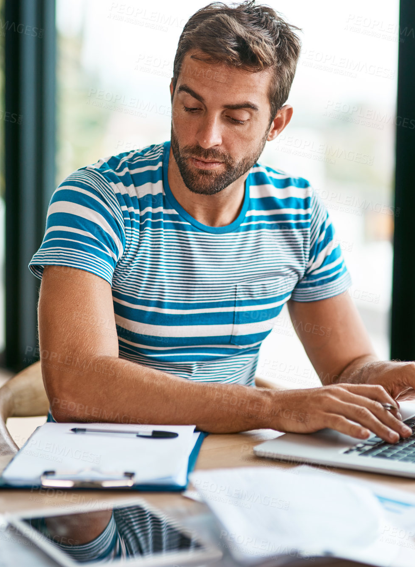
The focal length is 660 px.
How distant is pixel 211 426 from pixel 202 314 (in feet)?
1.31

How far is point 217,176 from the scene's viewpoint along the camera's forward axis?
136 cm

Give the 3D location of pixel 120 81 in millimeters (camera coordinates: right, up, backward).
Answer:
(-429, 991, -3211)

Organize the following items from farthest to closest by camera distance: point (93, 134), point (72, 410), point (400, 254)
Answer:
point (93, 134), point (400, 254), point (72, 410)

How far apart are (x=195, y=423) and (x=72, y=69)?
2.80 metres

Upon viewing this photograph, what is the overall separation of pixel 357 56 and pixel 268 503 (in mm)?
1791

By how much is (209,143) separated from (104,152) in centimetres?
210

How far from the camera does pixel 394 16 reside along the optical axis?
1.91 m

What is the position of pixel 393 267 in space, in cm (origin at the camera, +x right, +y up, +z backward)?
(55, 5, -195)

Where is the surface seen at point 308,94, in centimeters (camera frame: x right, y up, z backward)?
(36, 67, -231)

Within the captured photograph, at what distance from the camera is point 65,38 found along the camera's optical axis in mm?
3368

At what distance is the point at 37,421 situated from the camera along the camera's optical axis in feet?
9.99

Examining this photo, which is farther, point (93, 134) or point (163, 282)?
point (93, 134)

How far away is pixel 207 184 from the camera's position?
1.36m

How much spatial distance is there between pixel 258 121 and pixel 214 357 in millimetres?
516

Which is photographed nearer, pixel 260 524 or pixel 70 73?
pixel 260 524

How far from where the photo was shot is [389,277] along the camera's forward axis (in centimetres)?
200

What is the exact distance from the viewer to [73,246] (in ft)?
3.91

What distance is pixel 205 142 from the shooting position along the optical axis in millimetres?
1313

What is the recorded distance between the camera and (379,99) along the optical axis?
2.06 metres

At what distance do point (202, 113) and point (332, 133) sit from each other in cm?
108

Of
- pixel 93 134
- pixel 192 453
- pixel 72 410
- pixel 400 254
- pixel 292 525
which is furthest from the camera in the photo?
pixel 93 134

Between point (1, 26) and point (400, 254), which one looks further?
point (1, 26)
